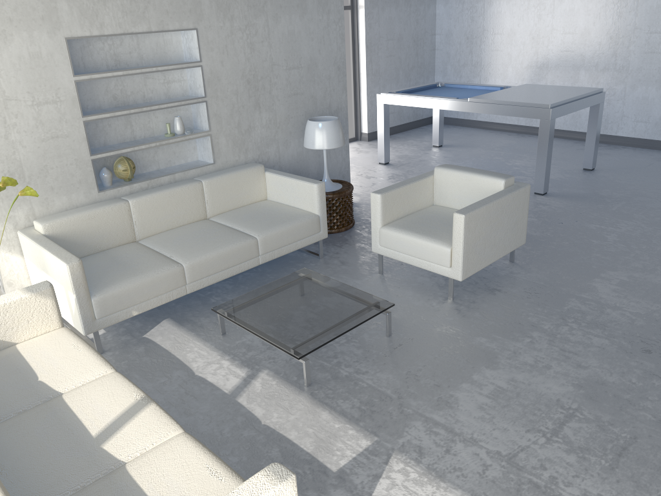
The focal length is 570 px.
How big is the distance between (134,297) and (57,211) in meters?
0.92

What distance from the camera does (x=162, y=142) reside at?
4.11m

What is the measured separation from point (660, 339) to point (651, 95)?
466 cm

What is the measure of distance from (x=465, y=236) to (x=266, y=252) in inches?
52.9

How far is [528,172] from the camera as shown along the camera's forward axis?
623 centimetres

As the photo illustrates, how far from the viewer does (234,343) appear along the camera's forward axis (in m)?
3.30

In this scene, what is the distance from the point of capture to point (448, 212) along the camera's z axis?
13.3ft

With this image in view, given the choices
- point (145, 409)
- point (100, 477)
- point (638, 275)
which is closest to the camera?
point (100, 477)

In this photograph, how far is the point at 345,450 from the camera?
2467mm

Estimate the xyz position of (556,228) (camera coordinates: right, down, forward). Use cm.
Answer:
(185, -16, 469)

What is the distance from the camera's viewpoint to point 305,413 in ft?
8.87

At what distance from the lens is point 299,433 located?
8.48 ft

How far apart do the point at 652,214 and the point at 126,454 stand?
15.1ft

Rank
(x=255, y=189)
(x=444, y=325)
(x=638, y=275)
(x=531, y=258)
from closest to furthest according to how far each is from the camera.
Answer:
(x=444, y=325) < (x=638, y=275) < (x=531, y=258) < (x=255, y=189)

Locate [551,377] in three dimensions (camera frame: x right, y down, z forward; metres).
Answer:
(1.11, 0.65, 2.87)

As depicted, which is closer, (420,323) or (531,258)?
(420,323)

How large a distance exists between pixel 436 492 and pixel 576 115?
6.43 m

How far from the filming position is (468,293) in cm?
373

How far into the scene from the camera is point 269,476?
1560 millimetres

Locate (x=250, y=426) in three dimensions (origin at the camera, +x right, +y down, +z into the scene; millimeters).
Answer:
(-368, 823, 2639)

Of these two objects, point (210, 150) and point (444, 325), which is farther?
point (210, 150)

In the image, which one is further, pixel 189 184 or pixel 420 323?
pixel 189 184

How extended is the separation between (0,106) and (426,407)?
9.58 feet
